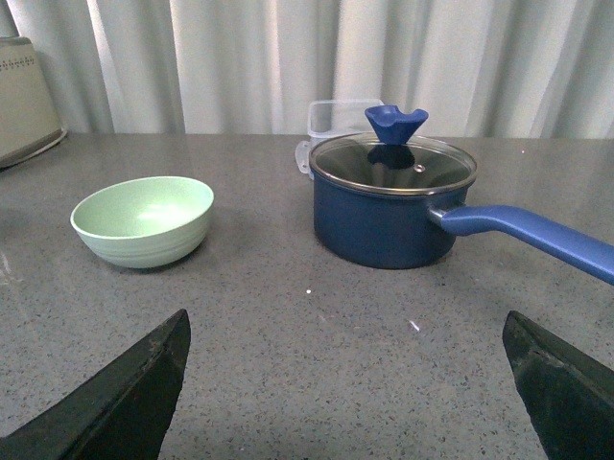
Query: how wide the green bowl is, in meters? Roughly is fine. Return JSON.
Result: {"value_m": 0.12}
Query: How far is it from the long blue handle at pixel (531, 237) over to the green bowl at pixel (144, 219), in meters? Roughly is fine. Return JSON.
Result: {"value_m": 0.38}
